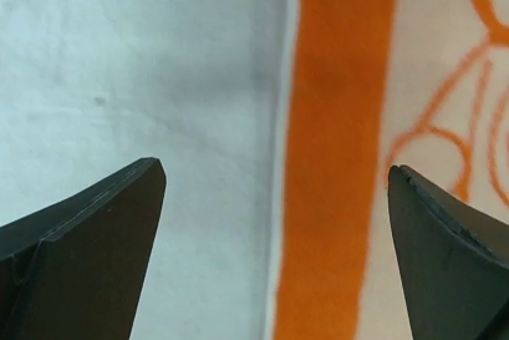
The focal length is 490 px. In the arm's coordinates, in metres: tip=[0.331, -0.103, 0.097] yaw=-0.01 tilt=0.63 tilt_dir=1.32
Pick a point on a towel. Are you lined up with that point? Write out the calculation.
Towel: at (504, 56)
Where the gripper would land if lowered straight down: (249, 104)
Gap right in the image ≈ 0.129 m
Gap up in the image ≈ 0.021 m
Image right, in the arm's axes = (cos(yaw), sin(yaw)) = (cos(-0.01), sin(-0.01)) = (1.000, -0.010)
Image up, in the arm's axes = (-sin(yaw), cos(yaw)) = (0.010, 1.000)
Move = gap right × image right + gap up × image up = 0.129 × (1.000, -0.010) + 0.021 × (0.010, 1.000) = (0.129, 0.020) m
Target = tip + move = (0.331, -0.103) + (0.129, 0.020) = (0.460, -0.083) m
Distance to move = √(0.129² + 0.020²) = 0.131 m
Lined up (within 0.02 m)? 0.131 ≥ 0.02, so no
